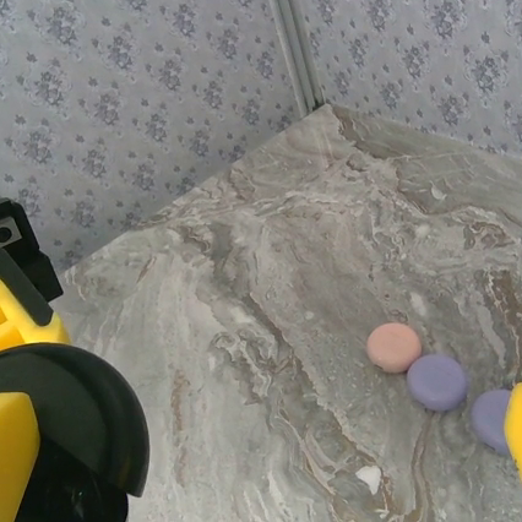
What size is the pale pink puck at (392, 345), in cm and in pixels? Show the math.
True size ≈ 4.6 cm
Endpoints: (375, 328), (411, 364)
Apparent size = √((411 - 375)² + (364 - 328)²) = 51 px
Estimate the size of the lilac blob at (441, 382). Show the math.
True size ≈ 4.8 cm
Endpoints: (407, 382), (467, 382)
Apparent size = 467 - 407 = 60 px
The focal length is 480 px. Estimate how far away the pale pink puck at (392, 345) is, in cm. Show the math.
Depth = focal length × true size / apparent size = 480 × 4.6 / 51 = 43.3 cm
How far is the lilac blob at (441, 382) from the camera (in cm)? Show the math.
Depth = focal length × true size / apparent size = 480 × 4.8 / 60 = 38.4 cm
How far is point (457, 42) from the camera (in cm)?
61.0
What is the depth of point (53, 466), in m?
0.096
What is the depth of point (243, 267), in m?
0.612
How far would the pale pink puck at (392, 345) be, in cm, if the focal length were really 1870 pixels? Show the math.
Depth = focal length × true size / apparent size = 1870 × 4.6 / 51 = 168.7 cm
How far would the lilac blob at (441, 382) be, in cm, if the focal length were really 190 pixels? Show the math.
Depth = focal length × true size / apparent size = 190 × 4.8 / 60 = 15.2 cm
